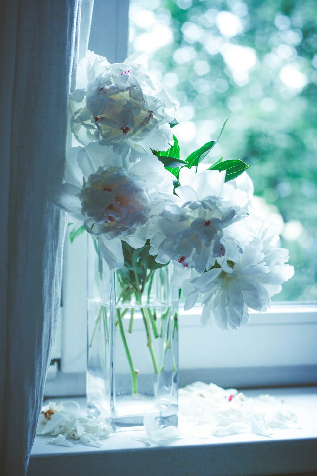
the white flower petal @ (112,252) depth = 28.7 inches
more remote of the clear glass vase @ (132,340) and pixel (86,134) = the clear glass vase @ (132,340)
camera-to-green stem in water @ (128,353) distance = 35.0 inches
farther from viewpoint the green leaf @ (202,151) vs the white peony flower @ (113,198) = the green leaf
